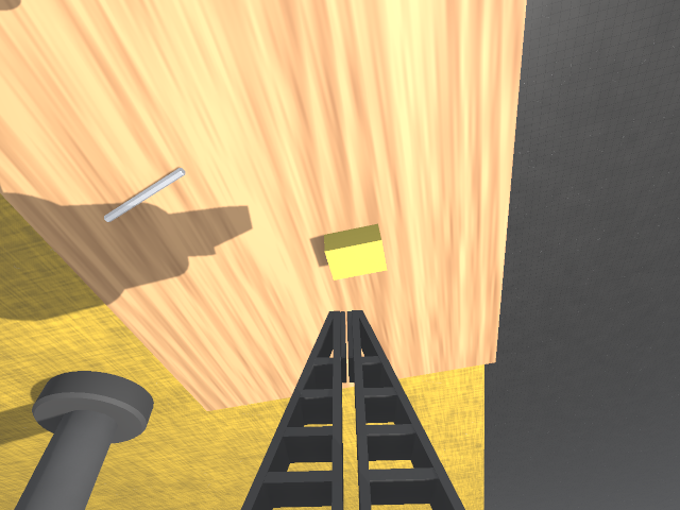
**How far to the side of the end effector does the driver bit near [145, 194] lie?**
left by 108 millimeters

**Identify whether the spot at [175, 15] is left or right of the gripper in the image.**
left

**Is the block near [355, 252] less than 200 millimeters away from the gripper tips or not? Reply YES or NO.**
YES

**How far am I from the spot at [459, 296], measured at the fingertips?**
160 millimeters

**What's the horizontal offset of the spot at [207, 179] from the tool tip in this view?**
left by 74 millimeters

